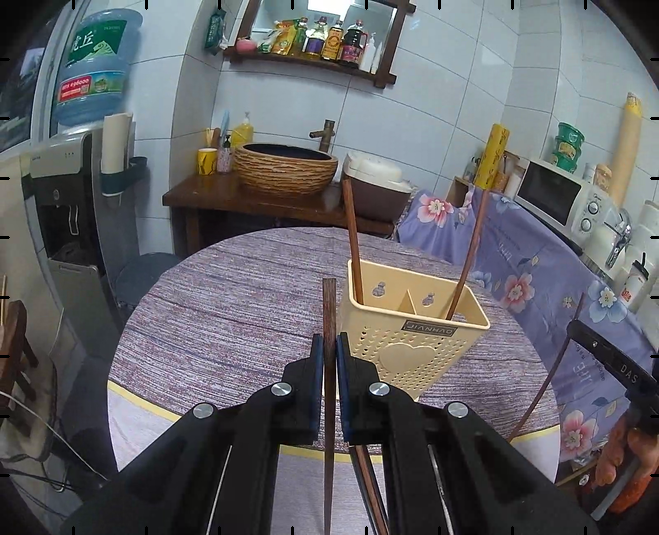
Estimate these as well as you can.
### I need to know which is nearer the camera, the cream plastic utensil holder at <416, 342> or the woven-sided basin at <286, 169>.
the cream plastic utensil holder

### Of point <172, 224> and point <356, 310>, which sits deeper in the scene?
point <172, 224>

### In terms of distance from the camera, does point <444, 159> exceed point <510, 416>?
yes

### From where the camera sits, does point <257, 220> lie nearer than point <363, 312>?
no

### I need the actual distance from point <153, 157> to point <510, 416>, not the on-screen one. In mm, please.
1137 millimeters

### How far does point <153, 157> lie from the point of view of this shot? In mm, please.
631 millimeters

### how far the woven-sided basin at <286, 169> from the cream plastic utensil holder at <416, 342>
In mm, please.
665 millimeters

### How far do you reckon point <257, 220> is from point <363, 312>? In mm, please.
1049 millimeters

